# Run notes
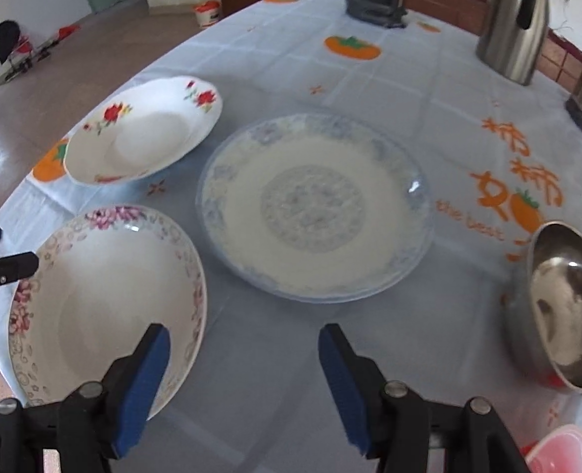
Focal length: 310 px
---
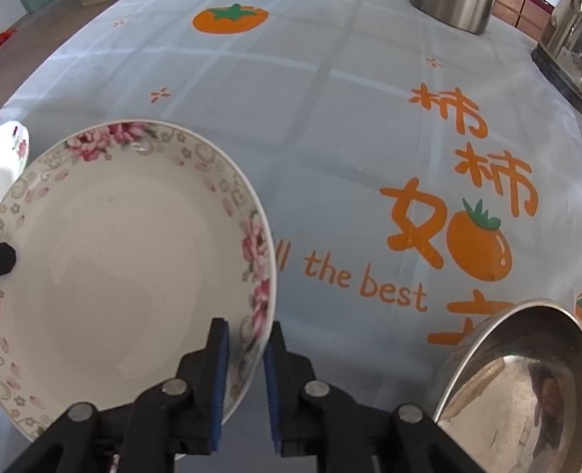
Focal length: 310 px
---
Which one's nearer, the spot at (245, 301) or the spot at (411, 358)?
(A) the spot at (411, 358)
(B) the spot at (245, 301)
B
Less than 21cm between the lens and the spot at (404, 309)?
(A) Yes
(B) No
A
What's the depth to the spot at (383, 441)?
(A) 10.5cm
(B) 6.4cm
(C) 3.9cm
B
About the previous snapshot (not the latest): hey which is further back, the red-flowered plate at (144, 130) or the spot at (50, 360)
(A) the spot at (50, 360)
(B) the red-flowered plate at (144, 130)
B
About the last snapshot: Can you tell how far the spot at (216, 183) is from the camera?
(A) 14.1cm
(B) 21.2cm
A
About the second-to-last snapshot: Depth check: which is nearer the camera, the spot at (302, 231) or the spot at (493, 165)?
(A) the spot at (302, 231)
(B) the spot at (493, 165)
A
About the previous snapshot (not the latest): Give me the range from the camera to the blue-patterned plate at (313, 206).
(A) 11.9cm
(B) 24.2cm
B
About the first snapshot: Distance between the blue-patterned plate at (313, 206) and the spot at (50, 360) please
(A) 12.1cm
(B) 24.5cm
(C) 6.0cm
B
